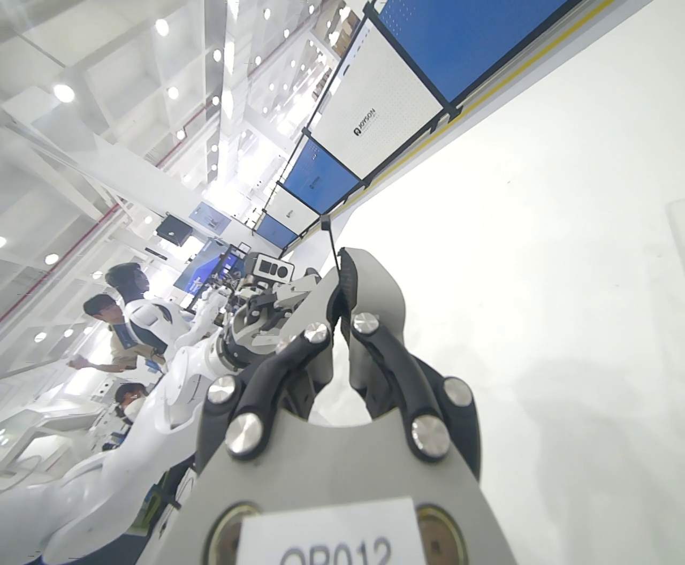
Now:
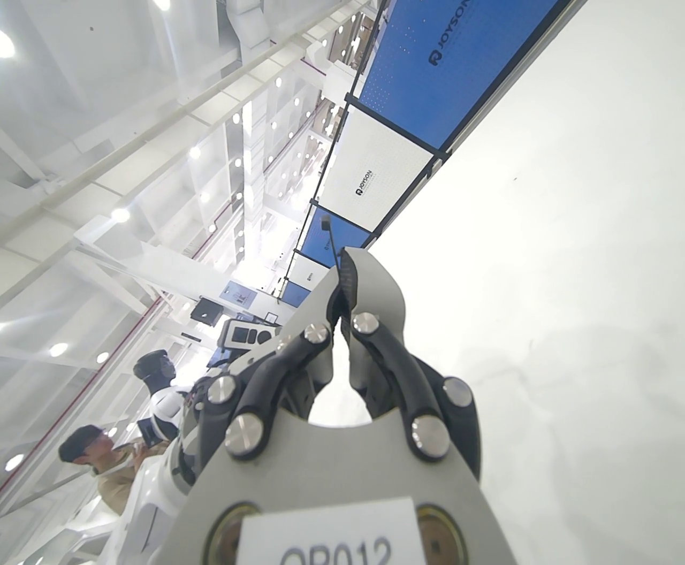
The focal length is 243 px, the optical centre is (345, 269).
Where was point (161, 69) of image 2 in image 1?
out of view
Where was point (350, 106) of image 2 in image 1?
[367, 20]
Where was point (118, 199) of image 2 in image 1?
[59, 70]
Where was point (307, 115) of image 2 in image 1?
[310, 10]
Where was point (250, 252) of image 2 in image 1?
[224, 173]
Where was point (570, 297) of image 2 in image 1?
[516, 282]
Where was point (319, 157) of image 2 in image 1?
[317, 72]
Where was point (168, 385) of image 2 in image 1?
[142, 297]
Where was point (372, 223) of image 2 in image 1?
[364, 170]
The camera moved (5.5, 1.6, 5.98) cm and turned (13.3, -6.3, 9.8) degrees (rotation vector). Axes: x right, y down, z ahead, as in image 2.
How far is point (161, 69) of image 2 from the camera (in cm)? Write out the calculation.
Same point in image 1: out of view, so can't triangulate
Estimated depth ≈ 577.6 cm
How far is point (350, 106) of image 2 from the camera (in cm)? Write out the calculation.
Same point in image 1: (367, 20)
Lens distortion: small
Corrected for the turn = (367, 20) rotated by (-13.3, 6.3, -9.8) degrees = (357, 111)
Shift in x = 357 - 350 = 7 px, too small to triangulate
Estimated depth ≈ 222.9 cm
